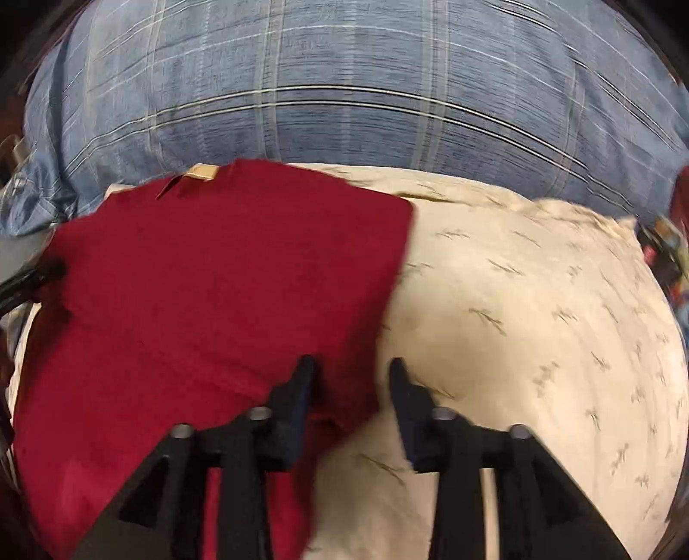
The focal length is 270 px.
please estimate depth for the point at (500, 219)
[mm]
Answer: Approximately 199 millimeters
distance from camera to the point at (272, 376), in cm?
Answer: Approximately 11.1 centimeters
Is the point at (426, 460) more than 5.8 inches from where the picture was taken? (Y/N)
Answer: N
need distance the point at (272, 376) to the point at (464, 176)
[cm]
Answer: Approximately 25.6 centimeters
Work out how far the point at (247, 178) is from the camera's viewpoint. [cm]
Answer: Approximately 21.1 centimeters
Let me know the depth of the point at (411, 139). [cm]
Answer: Approximately 21.9 centimeters
